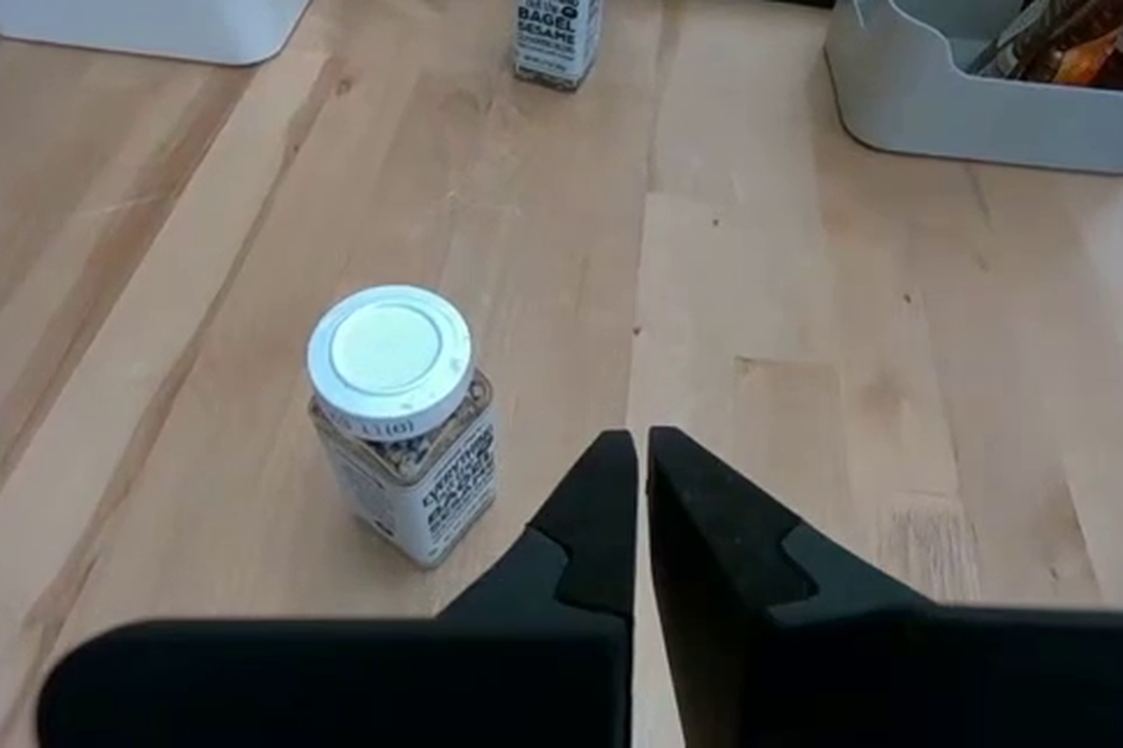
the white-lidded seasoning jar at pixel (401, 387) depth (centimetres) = 20
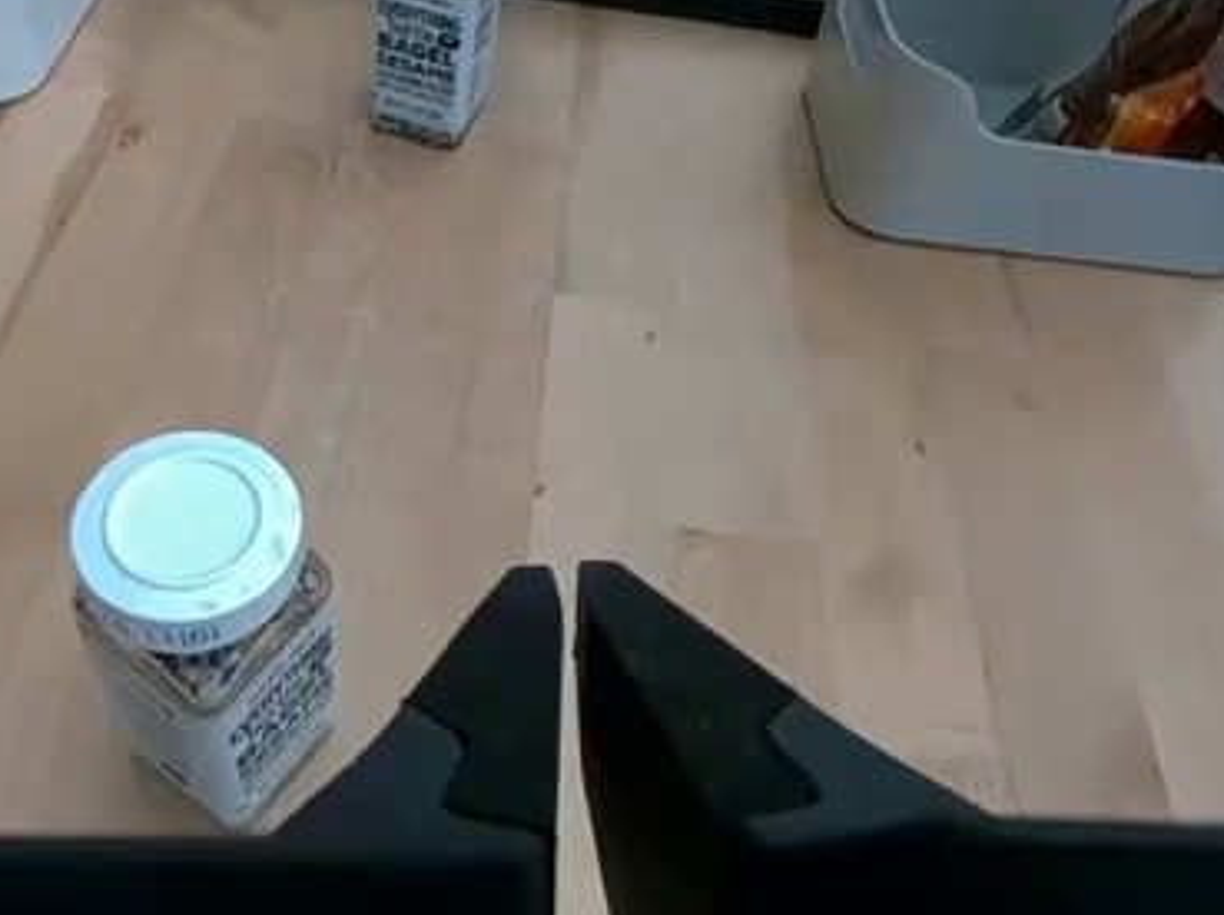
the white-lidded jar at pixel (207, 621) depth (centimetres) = 20
